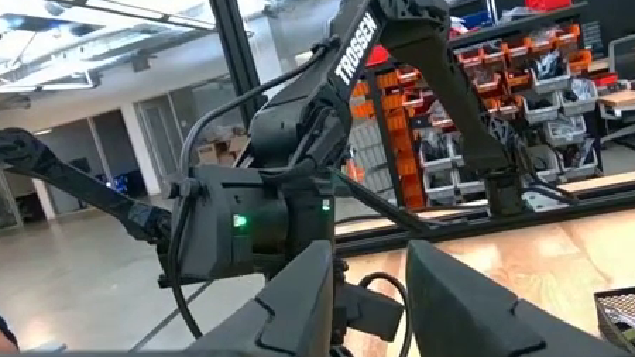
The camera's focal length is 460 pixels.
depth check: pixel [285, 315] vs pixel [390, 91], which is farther Pixel [390, 91]
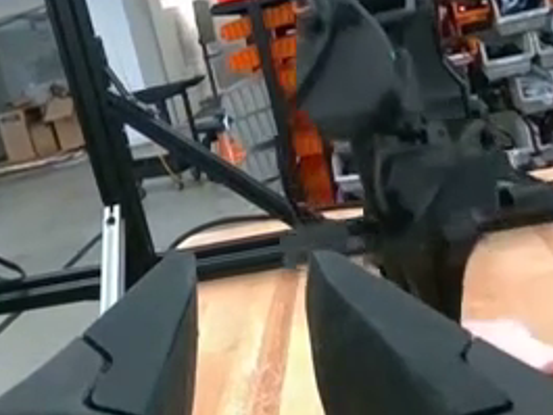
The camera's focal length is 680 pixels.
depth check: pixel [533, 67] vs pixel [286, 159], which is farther Pixel [286, 159]
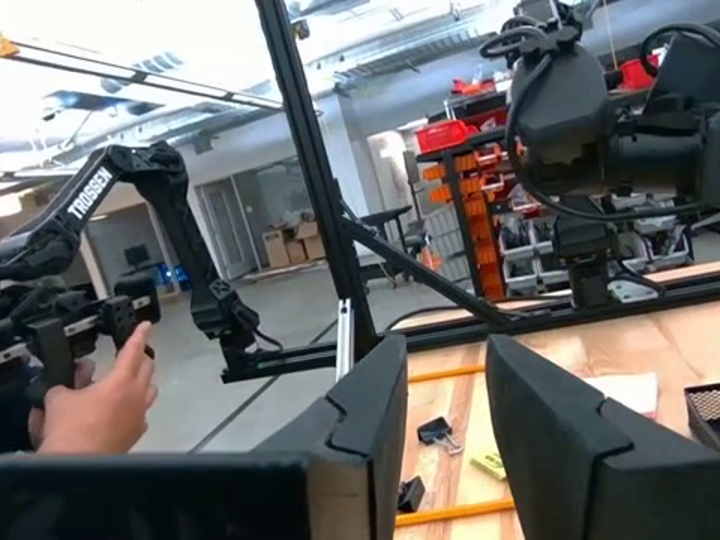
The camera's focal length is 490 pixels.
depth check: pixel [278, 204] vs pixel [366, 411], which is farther Pixel [278, 204]
